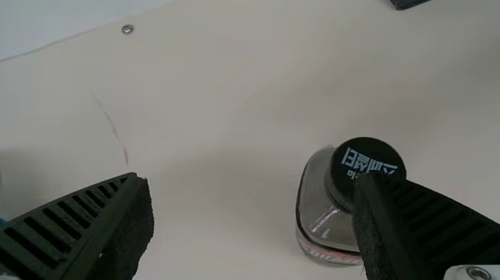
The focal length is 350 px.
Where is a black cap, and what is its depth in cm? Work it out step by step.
Location: (358, 156)
Edges: (327, 190), (392, 148)
Apparent size = √((392 − 327)² + (190 − 148)²) = 77 px
Actual size ≈ 4.1 cm
Distance from the camera = focal length × actual size / apparent size = 350 × 4.1 / 77 = 18.6 cm
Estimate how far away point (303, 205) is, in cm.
21.3
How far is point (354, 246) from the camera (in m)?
0.205
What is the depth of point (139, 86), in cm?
40.1
